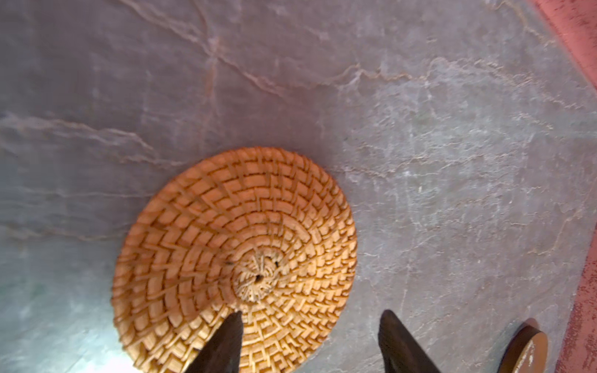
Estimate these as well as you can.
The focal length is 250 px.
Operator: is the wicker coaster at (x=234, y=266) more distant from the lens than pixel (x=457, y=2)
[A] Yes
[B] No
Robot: B
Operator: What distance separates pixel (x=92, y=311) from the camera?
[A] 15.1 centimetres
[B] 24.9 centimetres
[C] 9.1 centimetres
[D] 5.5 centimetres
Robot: C
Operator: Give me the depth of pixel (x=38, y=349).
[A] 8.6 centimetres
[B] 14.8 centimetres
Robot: A
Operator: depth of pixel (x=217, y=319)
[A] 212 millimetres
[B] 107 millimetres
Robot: B
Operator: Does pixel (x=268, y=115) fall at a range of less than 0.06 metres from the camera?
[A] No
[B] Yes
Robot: A
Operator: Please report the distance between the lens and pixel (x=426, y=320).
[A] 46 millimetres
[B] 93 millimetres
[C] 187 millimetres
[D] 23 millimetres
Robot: C
